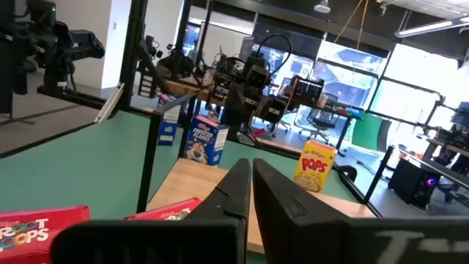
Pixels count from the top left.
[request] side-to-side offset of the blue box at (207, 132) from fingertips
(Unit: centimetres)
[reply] Left 6.5 cm
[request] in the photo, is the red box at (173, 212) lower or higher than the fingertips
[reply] Lower
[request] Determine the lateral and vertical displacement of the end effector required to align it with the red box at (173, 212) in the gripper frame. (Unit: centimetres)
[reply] Left 6.1 cm / down 7.8 cm
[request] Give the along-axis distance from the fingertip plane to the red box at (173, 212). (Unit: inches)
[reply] ~2.7 in
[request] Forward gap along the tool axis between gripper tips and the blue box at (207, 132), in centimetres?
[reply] ~37.2 cm
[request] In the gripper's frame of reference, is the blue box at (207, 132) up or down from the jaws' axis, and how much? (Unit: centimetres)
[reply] Down 12.2 cm
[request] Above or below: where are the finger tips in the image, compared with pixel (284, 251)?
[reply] Above
